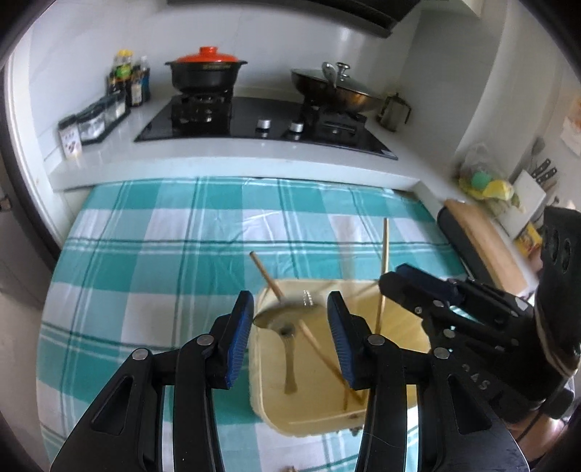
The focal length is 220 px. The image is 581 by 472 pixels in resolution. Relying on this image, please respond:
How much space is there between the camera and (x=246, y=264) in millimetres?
338

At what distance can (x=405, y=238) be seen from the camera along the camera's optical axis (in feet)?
1.51

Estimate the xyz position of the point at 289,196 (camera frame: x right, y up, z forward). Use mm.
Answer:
(1, 91, 462)

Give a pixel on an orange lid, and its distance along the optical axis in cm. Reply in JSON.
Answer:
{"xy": [207, 58], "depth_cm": 43.0}

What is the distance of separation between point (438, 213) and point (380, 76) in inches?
30.16

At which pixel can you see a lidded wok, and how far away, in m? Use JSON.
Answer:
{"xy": [338, 87], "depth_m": 0.499}

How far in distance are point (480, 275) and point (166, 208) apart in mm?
692

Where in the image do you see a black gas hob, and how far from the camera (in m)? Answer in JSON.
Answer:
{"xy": [261, 120], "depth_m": 0.512}

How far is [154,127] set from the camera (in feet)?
1.56

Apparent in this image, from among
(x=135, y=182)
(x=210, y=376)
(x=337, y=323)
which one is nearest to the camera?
(x=210, y=376)

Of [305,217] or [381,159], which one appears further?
[381,159]

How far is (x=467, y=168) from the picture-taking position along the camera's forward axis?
0.60 m

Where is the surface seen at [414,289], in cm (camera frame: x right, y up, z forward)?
(8.1, -3.2, 12.6)

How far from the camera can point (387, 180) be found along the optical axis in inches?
21.86

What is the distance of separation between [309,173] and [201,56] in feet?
1.51

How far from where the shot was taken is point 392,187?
0.58 meters

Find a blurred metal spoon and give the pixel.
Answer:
[289,320]

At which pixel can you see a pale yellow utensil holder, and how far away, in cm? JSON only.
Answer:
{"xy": [399, 327], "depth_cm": 19.7}

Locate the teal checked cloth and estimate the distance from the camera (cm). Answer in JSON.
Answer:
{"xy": [163, 254], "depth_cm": 31.5}

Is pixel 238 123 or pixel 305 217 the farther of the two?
pixel 238 123

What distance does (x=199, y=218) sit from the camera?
1.241 ft

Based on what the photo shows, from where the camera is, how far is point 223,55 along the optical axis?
463 mm

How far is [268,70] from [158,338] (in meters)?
0.97
